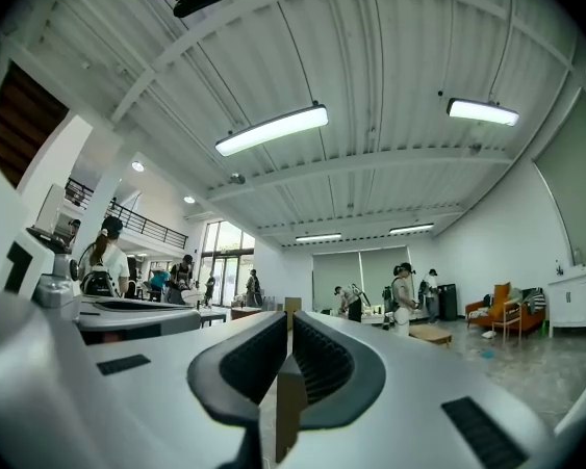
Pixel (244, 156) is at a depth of 6.8 feet.
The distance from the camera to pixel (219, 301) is 17.9 feet.
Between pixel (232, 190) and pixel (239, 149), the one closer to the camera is pixel (239, 149).
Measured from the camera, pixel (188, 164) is 7.0 feet away.
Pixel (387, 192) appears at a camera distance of 9.2 feet.
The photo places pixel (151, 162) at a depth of 5.4 feet.
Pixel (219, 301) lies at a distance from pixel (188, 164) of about 16.8 feet.
